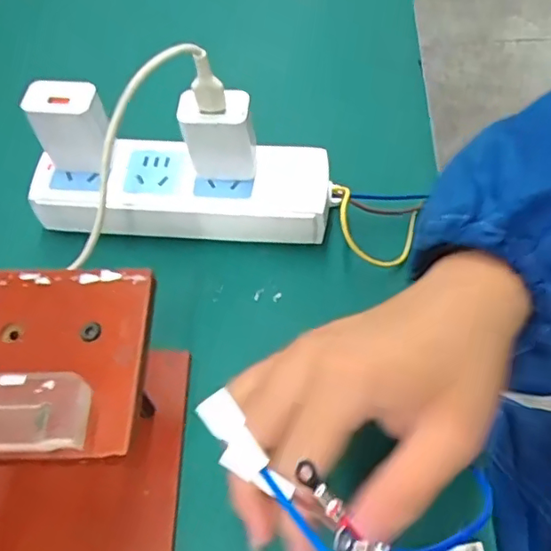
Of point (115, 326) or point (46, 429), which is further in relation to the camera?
point (115, 326)

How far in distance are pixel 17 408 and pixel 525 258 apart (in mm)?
206

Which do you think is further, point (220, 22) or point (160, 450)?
point (220, 22)

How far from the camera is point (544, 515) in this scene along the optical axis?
15.24 inches

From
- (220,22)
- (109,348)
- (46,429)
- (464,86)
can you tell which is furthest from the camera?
(464,86)

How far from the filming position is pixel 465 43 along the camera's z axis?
59.56 inches

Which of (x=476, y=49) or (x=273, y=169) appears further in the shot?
(x=476, y=49)

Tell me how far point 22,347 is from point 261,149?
183 mm

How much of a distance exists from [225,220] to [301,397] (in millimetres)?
129

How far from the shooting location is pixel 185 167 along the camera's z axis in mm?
333

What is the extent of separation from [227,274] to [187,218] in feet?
0.13

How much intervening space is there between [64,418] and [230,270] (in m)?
0.17

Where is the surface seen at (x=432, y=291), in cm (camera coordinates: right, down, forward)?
(6.9, 0.7, 25.0)

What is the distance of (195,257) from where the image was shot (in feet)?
1.10

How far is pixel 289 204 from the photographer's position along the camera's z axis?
1.048ft

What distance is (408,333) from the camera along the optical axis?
23.0 centimetres

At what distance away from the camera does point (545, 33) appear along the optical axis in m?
1.51

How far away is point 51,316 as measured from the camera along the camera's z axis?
0.21 meters

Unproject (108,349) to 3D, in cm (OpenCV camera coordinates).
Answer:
(-6.0, 2.7, 20.6)

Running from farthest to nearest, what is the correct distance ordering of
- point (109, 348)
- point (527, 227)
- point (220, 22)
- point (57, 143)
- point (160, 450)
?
point (220, 22) → point (57, 143) → point (160, 450) → point (527, 227) → point (109, 348)

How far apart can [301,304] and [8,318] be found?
0.16 metres

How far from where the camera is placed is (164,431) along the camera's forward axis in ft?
0.93

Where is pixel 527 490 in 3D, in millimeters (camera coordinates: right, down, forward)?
(179, 152, 406)
